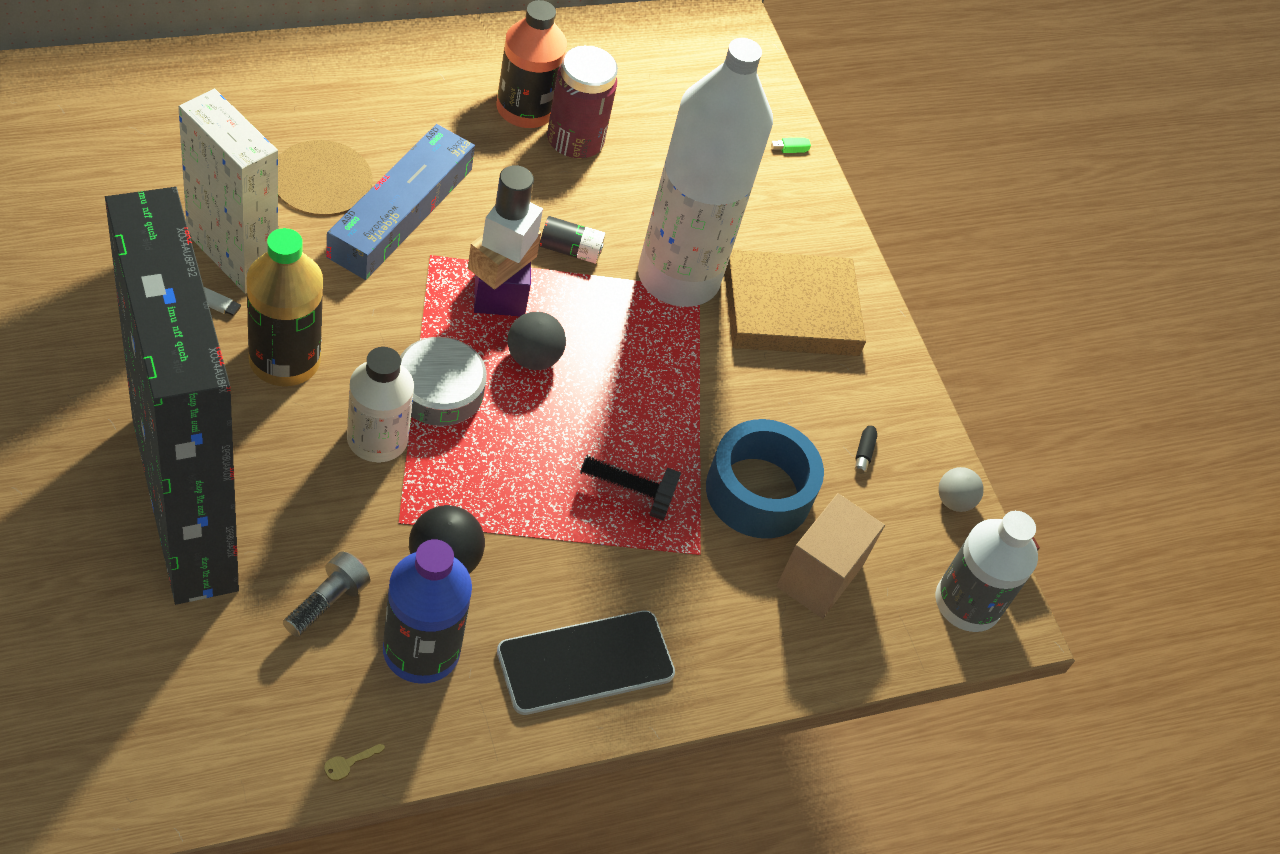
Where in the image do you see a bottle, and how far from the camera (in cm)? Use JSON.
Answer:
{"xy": [284, 311], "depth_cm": 151.5}

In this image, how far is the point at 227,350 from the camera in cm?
161.8

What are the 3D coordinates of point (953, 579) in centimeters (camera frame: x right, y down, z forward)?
(28.5, 13.9, 155.2)

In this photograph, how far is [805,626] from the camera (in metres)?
1.553

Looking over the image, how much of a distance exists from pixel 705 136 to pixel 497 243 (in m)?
0.223

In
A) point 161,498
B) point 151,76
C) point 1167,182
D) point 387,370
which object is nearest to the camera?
point 161,498

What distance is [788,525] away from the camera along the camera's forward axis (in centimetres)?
159.1

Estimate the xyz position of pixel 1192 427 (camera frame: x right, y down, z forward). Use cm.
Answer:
(94.6, 0.1, 292.5)

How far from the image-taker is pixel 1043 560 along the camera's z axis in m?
2.713

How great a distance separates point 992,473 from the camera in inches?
110.05

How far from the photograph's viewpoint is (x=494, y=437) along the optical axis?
5.290ft

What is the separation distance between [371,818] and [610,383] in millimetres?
494

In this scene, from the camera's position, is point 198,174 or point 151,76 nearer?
point 198,174

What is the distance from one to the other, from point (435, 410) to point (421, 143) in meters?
0.329

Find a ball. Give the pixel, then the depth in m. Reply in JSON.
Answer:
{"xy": [451, 531], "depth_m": 1.470}

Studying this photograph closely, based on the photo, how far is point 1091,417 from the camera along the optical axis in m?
2.900

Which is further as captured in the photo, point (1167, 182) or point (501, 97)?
point (1167, 182)

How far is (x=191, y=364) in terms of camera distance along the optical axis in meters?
1.237

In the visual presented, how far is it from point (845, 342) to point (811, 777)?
91.5cm
